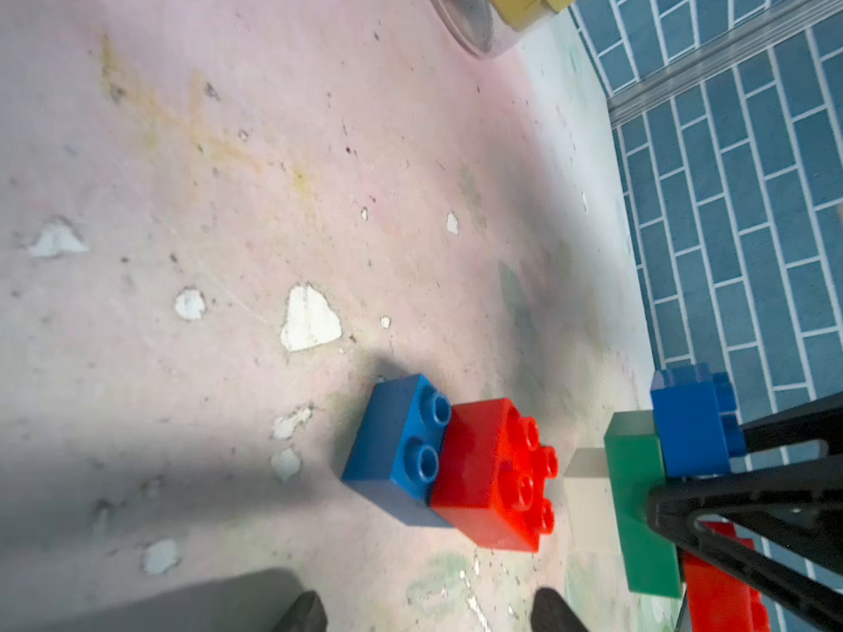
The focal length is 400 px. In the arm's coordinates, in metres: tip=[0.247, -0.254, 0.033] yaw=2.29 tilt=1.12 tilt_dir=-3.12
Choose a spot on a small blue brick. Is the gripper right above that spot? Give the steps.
Small blue brick: pixel (393, 462)
Spot straight below the gripper: (359, 583)
Error right in the picture ≈ -0.007 m, ignoring height (the point only appears right of the landing spot because of the viewpoint)
Error up in the picture ≈ 0.029 m
Picture right, in the arm's axes = (cos(yaw), sin(yaw)) = (cos(2.29), sin(2.29)) = (-0.659, 0.752)
Picture up, in the arm's axes = (-sin(yaw), cos(yaw)) = (-0.752, -0.659)
Move = error right × picture right + error up × picture up = -0.007 × (-0.659, 0.752) + 0.029 × (-0.752, -0.659) = (-0.017, -0.024) m
Goal = tip + move = (0.247, -0.254) + (-0.017, -0.024) = (0.230, -0.278) m
Length of the move = √((-0.017)² + (-0.024)²) = 0.029 m
Lined up (within 0.02 m)? 0.029 ≥ 0.02, so no
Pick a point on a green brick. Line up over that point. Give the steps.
Green brick: pixel (632, 447)
Spot straight below the gripper: (359, 583)
Error right in the picture ≈ 0.089 m
Error up in the picture ≈ 0.036 m
Picture right, in the arm's axes = (cos(yaw), sin(yaw)) = (cos(2.29), sin(2.29)) = (-0.659, 0.752)
Picture up, in the arm's axes = (-sin(yaw), cos(yaw)) = (-0.752, -0.659)
Move = error right × picture right + error up × picture up = 0.089 × (-0.659, 0.752) + 0.036 × (-0.752, -0.659) = (-0.086, 0.043) m
Goal = tip + move = (0.247, -0.254) + (-0.086, 0.043) = (0.161, -0.211) m
Length of the move = √((-0.086)² + 0.043²) = 0.096 m
Lined up before the move (within 0.02 m)? 0.096 ≥ 0.02, so no
